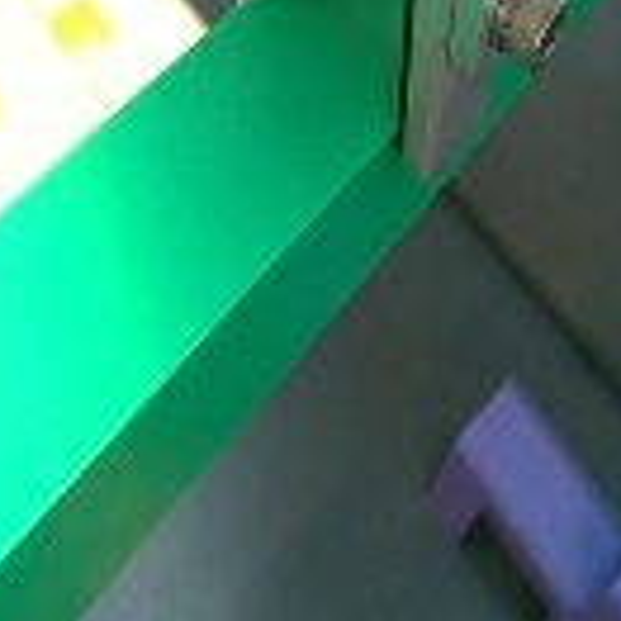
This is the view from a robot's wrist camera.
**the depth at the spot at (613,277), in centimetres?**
Approximately 37.0 cm

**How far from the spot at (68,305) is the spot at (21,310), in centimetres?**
Approximately 0.8 cm

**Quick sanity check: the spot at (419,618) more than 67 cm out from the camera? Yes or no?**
No

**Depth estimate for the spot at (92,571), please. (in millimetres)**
Approximately 140 mm

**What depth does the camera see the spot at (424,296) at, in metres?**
Approximately 0.395 m

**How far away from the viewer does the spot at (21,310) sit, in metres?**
Approximately 0.132 m

